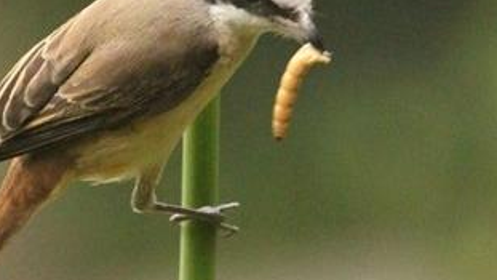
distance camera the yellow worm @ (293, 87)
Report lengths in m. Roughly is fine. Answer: 0.61
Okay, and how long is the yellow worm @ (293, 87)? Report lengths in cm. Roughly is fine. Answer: 3
